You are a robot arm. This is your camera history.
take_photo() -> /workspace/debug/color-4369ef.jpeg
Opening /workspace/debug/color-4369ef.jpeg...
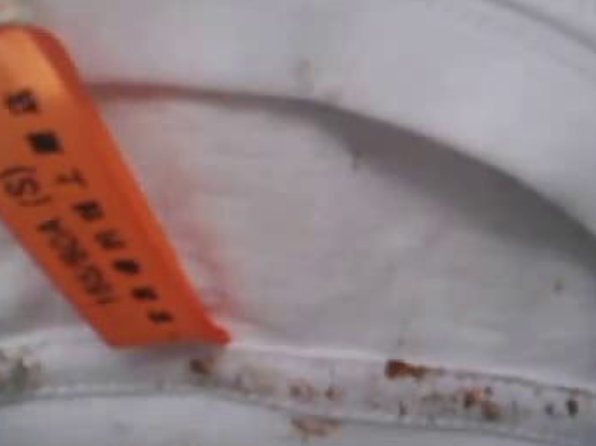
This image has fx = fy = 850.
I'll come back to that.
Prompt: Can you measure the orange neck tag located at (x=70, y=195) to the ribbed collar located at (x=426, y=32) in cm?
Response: 4.0 cm

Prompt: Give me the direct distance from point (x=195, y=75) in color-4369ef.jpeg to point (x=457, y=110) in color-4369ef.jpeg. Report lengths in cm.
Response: 2.7 cm

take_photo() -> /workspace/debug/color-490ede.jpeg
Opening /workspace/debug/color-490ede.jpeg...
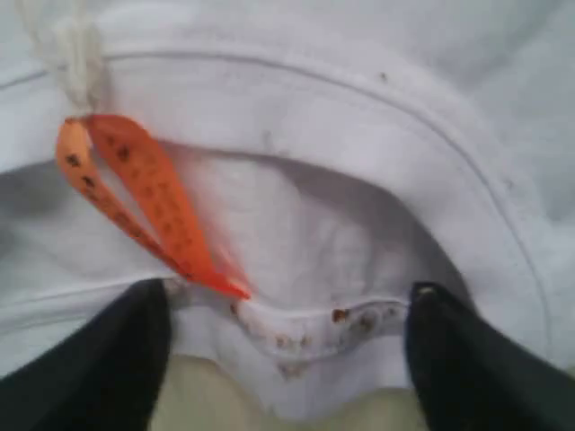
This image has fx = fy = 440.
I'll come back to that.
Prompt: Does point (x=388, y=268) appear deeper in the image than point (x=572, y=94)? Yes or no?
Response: yes

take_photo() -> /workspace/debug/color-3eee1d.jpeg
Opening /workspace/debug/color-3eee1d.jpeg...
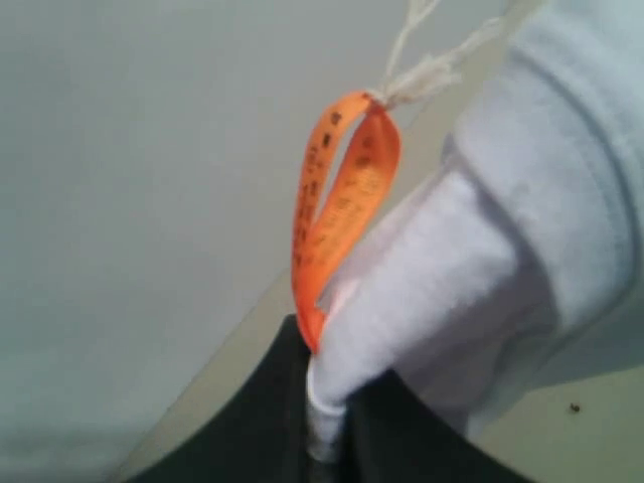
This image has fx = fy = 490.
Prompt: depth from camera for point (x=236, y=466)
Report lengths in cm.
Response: 6.1 cm

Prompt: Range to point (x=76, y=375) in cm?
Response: 81.1 cm

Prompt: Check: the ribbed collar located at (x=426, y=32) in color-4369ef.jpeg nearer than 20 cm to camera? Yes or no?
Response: yes

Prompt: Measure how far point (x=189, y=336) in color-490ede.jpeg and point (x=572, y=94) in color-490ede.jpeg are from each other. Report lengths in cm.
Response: 10.1 cm

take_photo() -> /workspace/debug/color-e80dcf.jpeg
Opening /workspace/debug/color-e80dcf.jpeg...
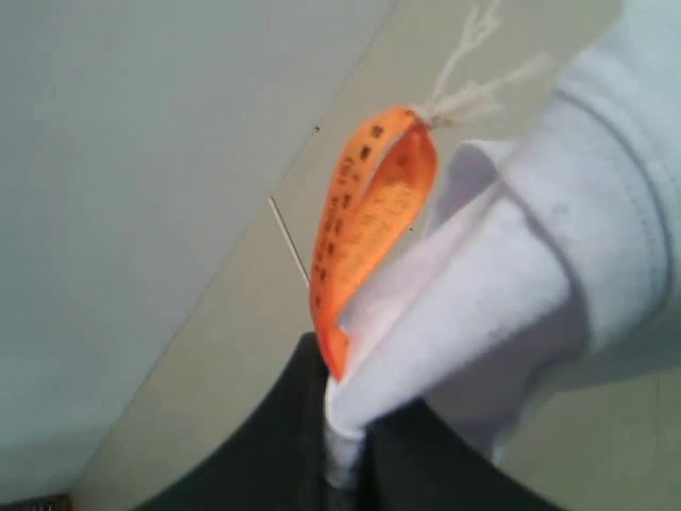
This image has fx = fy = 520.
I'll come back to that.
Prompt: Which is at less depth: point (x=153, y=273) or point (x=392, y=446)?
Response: point (x=392, y=446)

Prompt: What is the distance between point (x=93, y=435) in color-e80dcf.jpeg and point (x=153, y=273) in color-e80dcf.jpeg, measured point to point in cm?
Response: 50.8 cm

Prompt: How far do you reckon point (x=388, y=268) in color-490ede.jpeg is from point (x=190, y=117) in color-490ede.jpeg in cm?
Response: 5.8 cm

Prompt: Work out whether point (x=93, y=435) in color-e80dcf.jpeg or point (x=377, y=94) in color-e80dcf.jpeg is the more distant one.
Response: point (x=93, y=435) in color-e80dcf.jpeg

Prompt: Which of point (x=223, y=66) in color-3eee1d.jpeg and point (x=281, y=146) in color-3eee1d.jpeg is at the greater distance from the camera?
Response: point (x=281, y=146) in color-3eee1d.jpeg

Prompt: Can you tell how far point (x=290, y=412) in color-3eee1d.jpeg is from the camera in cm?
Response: 7.6 cm

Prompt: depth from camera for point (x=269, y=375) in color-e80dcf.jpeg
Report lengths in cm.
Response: 68.3 cm

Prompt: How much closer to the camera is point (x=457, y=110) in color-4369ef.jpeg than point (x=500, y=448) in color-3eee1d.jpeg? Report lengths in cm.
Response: 37.2 cm

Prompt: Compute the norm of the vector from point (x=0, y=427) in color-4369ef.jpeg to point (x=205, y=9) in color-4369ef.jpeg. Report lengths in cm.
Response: 5.5 cm

